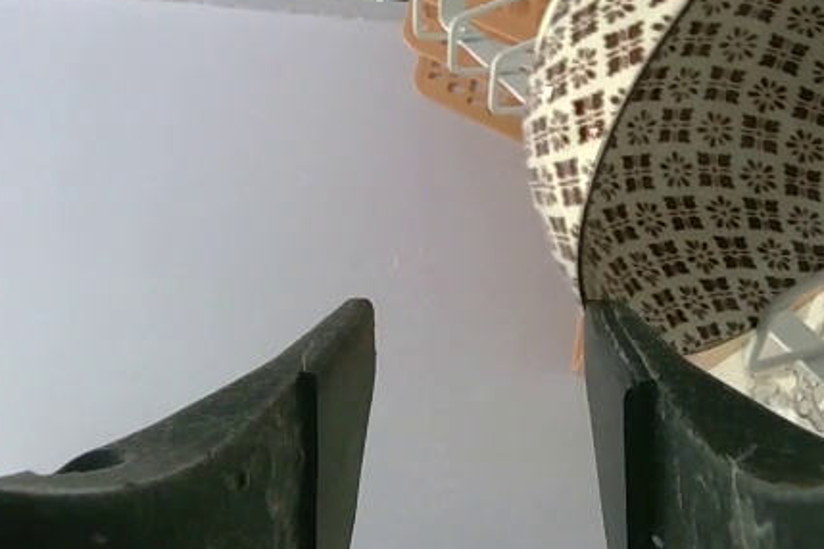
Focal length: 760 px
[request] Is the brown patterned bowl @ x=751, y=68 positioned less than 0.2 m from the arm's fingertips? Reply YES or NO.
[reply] YES
